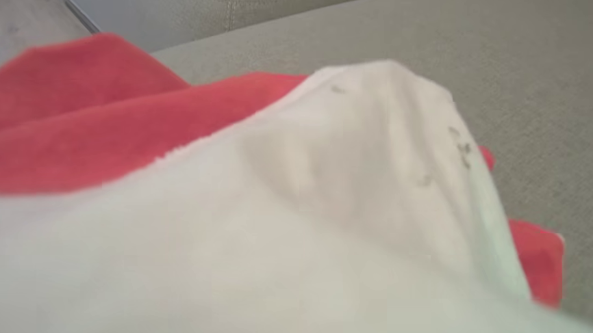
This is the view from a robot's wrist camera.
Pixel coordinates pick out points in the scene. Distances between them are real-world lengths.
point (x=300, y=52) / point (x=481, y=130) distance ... 16.1cm
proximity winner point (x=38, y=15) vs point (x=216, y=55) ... point (x=216, y=55)
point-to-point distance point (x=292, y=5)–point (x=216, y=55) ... 24.4cm
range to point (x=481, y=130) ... 24.1cm
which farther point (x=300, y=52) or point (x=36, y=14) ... point (x=36, y=14)
